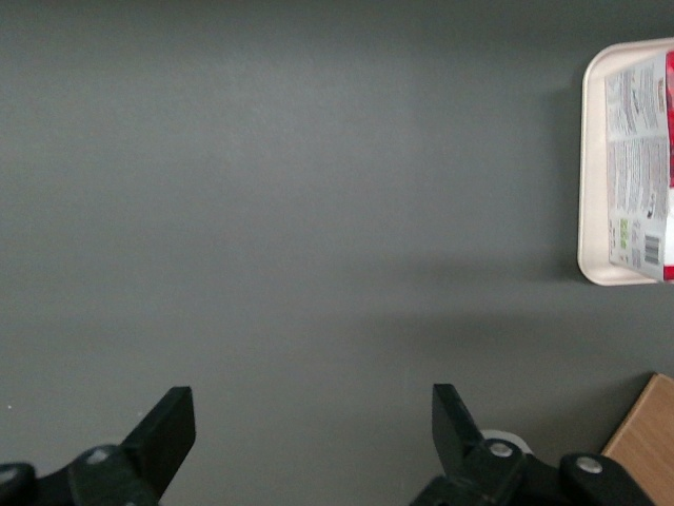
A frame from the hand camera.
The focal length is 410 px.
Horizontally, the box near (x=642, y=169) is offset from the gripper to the right.
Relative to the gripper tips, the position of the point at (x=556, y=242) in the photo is higher.
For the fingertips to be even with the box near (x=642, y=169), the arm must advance 10.7 in.
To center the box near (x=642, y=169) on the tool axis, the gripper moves 12.8 in right and 3.9 in up.
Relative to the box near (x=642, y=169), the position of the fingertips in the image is lower.
